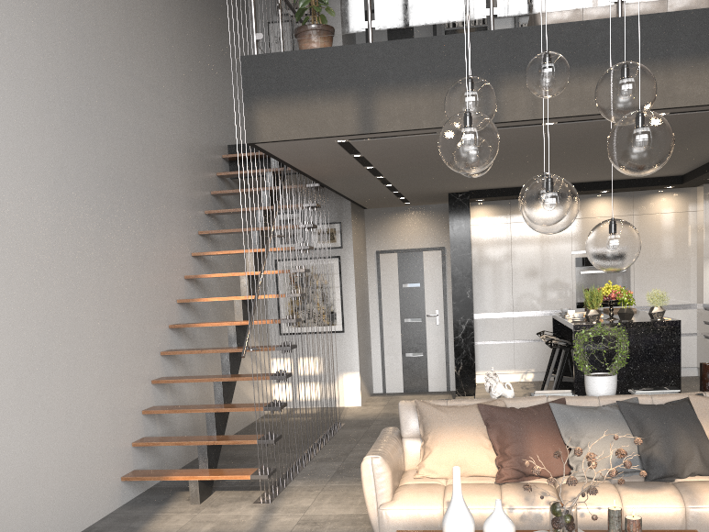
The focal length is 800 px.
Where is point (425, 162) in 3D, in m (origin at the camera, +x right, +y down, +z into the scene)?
(0.63, -0.90, 7.38)

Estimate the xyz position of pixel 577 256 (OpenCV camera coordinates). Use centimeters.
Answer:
(278, -11, 1014)

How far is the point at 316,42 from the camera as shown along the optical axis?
6174 millimetres

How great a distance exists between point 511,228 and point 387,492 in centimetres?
627

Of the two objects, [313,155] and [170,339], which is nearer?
[313,155]

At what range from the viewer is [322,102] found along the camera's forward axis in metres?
5.83

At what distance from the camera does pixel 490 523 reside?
11.8 feet

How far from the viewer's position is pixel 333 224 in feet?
34.4

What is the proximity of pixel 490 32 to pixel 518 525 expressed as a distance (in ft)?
10.7

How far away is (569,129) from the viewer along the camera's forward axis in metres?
6.09

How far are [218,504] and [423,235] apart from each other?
20.9 ft

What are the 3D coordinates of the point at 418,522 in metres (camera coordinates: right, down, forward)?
(0.36, 1.44, 4.39)

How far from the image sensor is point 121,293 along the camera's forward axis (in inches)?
251

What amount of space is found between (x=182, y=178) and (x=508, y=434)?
4.45 meters

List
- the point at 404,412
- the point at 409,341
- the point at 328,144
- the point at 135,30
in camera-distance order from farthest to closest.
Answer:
the point at 409,341
the point at 135,30
the point at 328,144
the point at 404,412

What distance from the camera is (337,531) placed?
16.7 ft

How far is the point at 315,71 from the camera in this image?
19.2 ft

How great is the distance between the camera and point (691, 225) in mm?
9932

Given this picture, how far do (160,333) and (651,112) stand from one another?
5019mm

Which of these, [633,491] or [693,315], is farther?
[693,315]

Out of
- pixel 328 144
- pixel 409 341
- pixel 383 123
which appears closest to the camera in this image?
pixel 383 123

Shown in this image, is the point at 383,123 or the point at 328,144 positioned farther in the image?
the point at 328,144

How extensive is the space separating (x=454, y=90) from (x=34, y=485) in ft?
11.5
